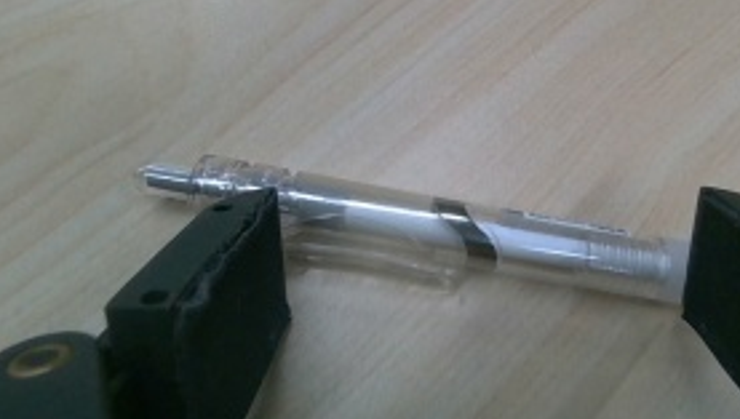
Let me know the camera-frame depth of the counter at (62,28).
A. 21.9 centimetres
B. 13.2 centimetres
B.
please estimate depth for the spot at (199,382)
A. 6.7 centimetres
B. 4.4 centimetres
A.
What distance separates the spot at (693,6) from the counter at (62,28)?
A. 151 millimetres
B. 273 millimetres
A.
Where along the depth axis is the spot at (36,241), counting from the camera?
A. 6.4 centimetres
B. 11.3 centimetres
B.
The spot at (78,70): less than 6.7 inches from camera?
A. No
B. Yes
B.
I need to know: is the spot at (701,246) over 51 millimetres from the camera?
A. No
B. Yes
B.
